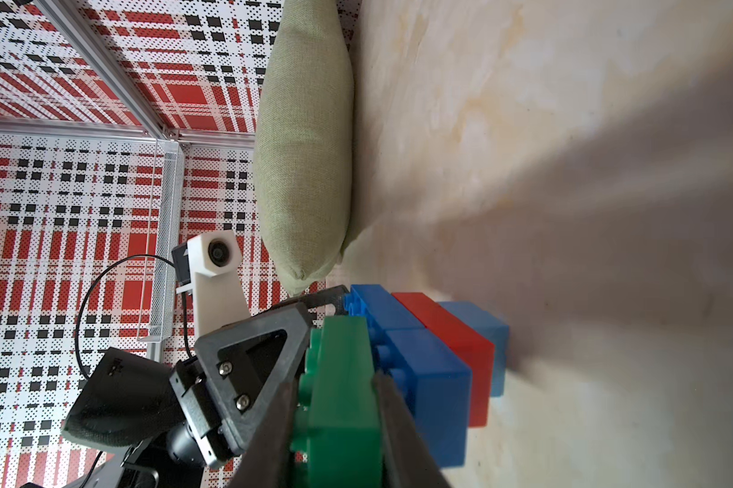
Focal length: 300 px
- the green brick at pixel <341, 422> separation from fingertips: 1.1in.
